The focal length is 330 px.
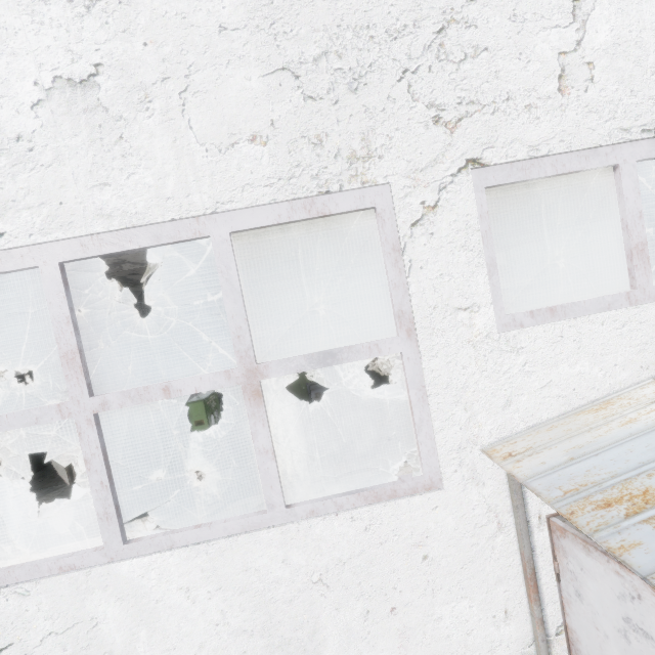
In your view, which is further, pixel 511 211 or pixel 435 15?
pixel 511 211

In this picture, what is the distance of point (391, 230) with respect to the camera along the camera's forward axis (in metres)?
2.60

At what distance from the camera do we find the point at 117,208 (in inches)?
96.0

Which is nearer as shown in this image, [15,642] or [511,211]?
[15,642]

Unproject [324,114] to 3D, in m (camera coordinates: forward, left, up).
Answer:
(2.50, 0.02, 1.63)

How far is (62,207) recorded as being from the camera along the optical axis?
2.41 meters

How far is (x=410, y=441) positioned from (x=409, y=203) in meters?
8.45

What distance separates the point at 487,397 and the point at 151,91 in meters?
3.49

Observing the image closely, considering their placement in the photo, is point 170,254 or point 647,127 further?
point 170,254

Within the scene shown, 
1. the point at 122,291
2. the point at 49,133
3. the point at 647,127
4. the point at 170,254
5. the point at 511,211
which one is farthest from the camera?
the point at 122,291

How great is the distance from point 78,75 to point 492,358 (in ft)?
12.4

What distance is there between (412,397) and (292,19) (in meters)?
3.04

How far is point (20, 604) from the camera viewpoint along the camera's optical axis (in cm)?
251

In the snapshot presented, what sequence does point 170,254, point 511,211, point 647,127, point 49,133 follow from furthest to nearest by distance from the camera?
point 170,254 → point 511,211 → point 647,127 → point 49,133

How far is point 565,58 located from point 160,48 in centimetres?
312

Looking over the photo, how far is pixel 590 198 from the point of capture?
639cm

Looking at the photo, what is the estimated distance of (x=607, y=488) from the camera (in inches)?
71.8

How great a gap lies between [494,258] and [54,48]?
144 inches

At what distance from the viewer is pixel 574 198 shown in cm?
673

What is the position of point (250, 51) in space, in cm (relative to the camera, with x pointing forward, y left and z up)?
(245, 58, 206)

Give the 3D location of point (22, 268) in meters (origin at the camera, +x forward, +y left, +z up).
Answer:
(2.45, 2.28, 0.44)

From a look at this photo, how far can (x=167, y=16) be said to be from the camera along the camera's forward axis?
2406mm

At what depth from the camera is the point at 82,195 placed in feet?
7.94
